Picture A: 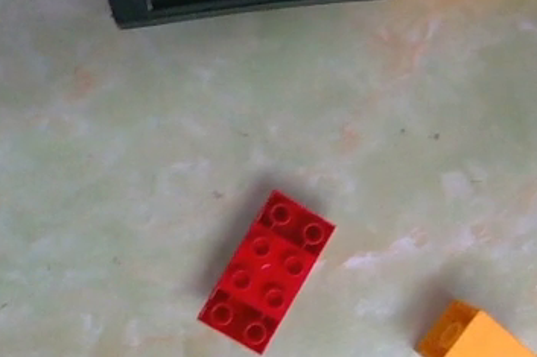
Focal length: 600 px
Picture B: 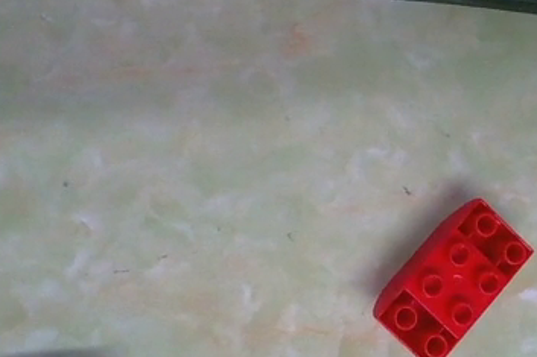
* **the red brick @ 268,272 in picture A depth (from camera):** 25.4 cm
